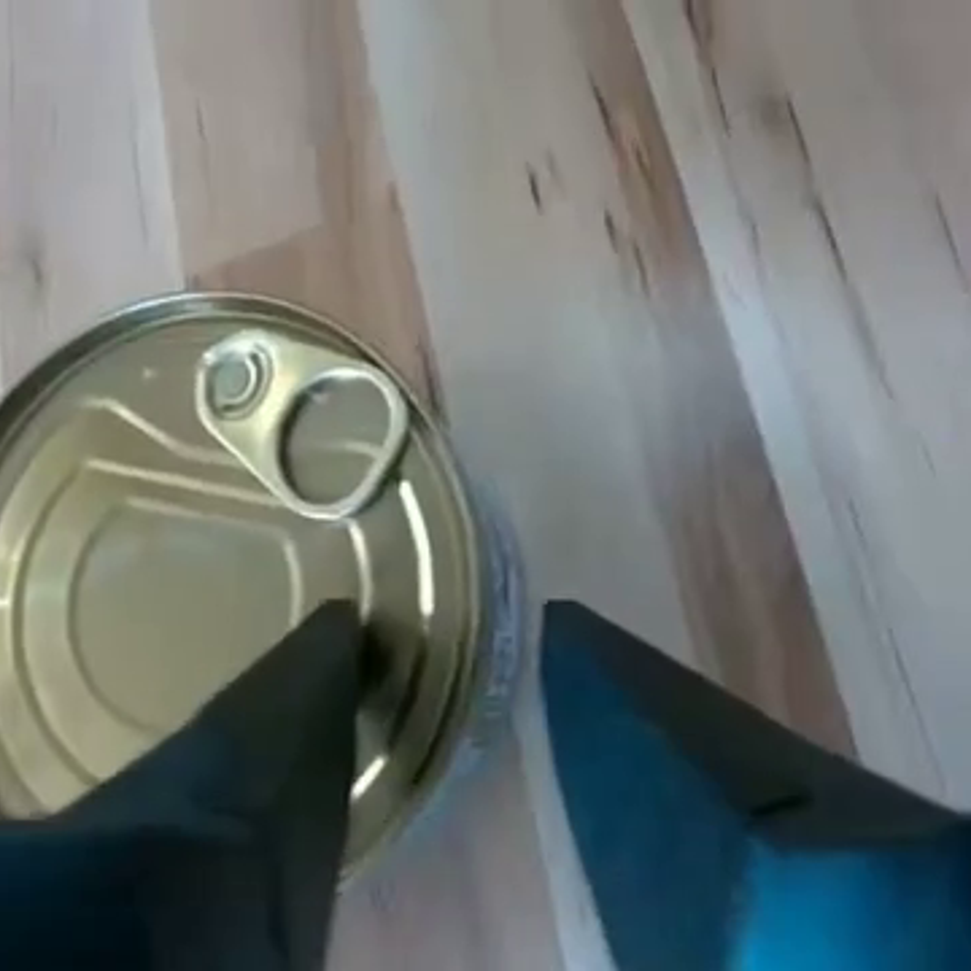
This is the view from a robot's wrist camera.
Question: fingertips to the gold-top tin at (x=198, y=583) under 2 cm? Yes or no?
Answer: No

